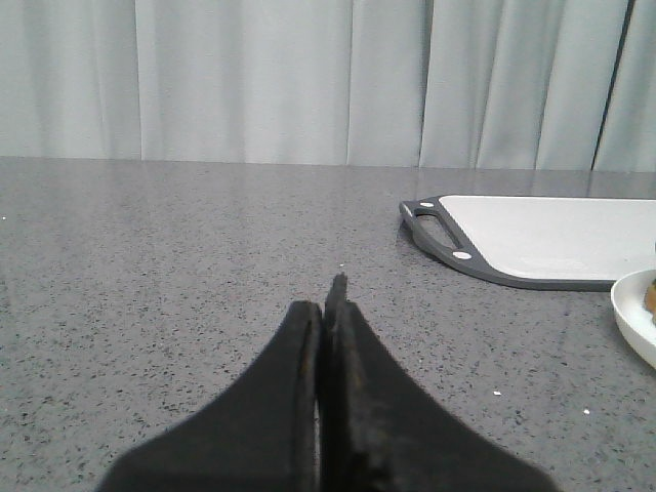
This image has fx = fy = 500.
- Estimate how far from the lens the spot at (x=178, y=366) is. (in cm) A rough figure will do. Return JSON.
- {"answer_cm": 28}
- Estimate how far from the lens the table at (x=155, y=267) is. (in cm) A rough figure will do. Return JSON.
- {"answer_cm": 41}
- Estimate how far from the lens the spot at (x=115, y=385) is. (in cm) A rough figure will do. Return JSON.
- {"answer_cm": 27}
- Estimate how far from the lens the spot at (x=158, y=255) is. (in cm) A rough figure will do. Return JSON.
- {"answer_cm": 43}
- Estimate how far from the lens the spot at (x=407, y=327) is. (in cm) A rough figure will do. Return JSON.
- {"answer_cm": 33}
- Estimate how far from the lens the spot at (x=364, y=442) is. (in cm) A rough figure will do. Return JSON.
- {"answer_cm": 6}
